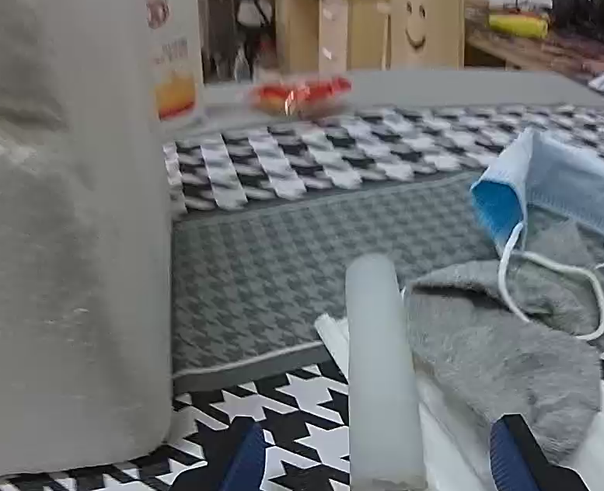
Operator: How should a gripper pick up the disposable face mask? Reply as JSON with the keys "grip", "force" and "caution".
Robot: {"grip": "pinch a fold of the mask fabric", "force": "light", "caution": "keep the ear loop from snagging on the cloth beneath it"}
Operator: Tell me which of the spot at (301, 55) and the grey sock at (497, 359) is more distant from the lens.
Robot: The spot at (301, 55)
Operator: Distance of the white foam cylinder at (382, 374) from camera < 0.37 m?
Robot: Yes
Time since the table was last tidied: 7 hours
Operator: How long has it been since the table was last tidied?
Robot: 7 hours
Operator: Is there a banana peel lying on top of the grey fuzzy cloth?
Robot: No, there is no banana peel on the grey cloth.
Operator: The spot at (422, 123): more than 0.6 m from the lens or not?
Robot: No
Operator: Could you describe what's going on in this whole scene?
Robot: A table with a black-and-white houndstooth covering holds a whitish cylinder, a fuzzy grey cloth, a disposable face mask and a large pale translucent object on the left. A shiny red packet and a white carton sit farther back, with blurry furniture behind them. Dark gripper fingertips show at the bottom edge.
